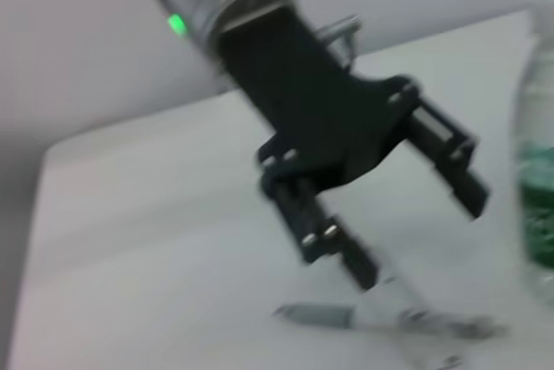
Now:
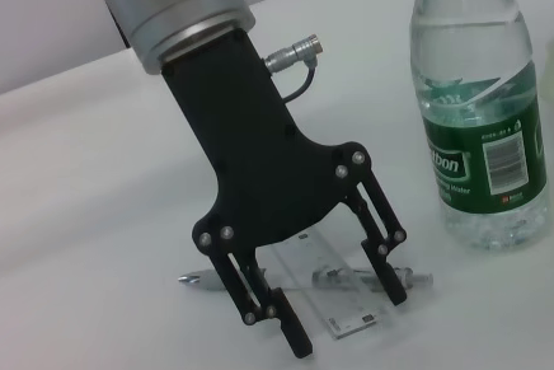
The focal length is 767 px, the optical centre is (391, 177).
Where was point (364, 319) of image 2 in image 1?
[443, 362]
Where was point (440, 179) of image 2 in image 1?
[528, 235]
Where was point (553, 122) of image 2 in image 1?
out of view
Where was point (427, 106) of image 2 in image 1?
[522, 167]
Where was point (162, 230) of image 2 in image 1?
[255, 260]
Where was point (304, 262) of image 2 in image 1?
[390, 303]
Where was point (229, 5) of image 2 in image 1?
moved
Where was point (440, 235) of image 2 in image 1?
[519, 289]
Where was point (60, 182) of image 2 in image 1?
[161, 207]
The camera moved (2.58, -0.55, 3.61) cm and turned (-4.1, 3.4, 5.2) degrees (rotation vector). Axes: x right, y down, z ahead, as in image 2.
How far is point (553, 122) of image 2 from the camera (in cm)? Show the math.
Same point in image 1: out of view, so can't triangulate
Depth by eye ≈ 51.5 cm
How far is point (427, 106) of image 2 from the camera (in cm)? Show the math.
Same point in image 1: (522, 167)
Lens distortion: small
With the camera's turn undone = (522, 167) rotated by (4.1, -3.4, -5.2) degrees = (472, 103)
Disparity in x = 472 − 427 = 45 px
Pixels from centre = 472 − 391 = 81 px
Depth = (focal length × move right − pixels from centre × move ahead) / disparity = (767 × 2.58 − 81 × 3.61) / 45 = (1978.86 − 292.41) / 45 = 1686.45 / 45 = 37.5 cm
